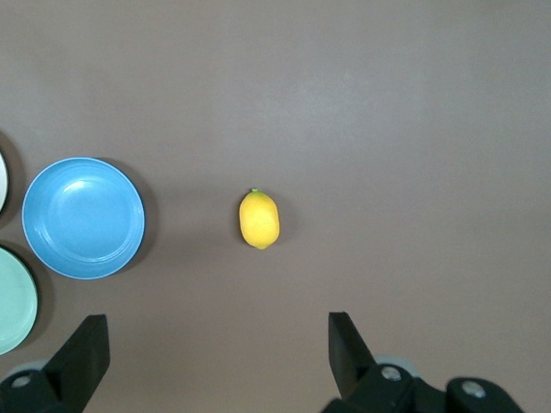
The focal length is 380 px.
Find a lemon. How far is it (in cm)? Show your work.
Location: (259, 223)
Edges: (256, 188), (262, 249)
Apparent size = sqrt((262 - 256)^2 + (249 - 188)^2) = 61 px
Real size: about 9.2 cm
Distance = focal length * real size / apparent size = 380 * 9.2 / 61 = 57.3 cm
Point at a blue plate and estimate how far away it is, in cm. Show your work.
Location: (83, 214)
Edges: (22, 218), (144, 218)
Apparent size = 144 - 22 = 122 px
Real size: about 19.5 cm
Distance = focal length * real size / apparent size = 380 * 19.5 / 122 = 60.7 cm
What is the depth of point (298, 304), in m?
0.621
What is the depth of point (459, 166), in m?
0.593
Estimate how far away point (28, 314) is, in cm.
61.8
